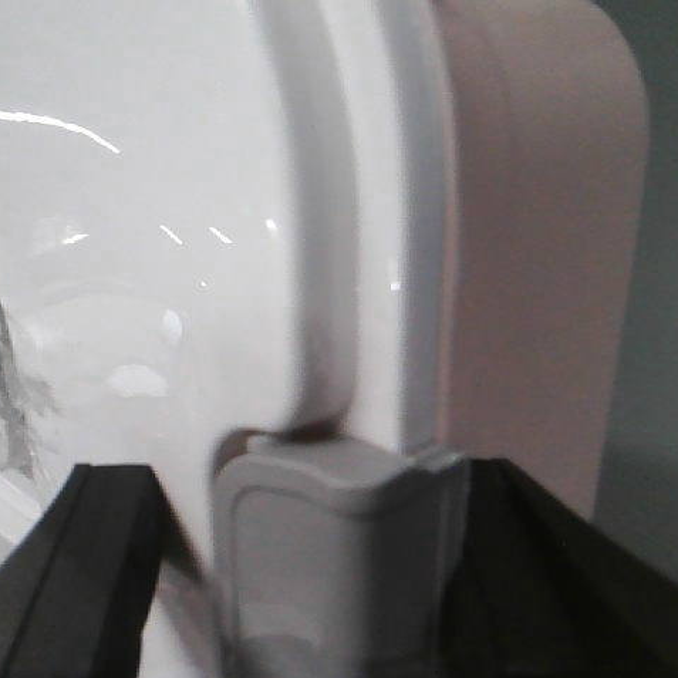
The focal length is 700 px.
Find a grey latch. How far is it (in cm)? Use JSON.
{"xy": [324, 553], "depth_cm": 8.1}
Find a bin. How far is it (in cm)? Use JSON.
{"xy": [113, 213], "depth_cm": 10.0}
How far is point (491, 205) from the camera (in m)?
0.09
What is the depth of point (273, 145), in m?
0.08
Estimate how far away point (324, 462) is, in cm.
8.2
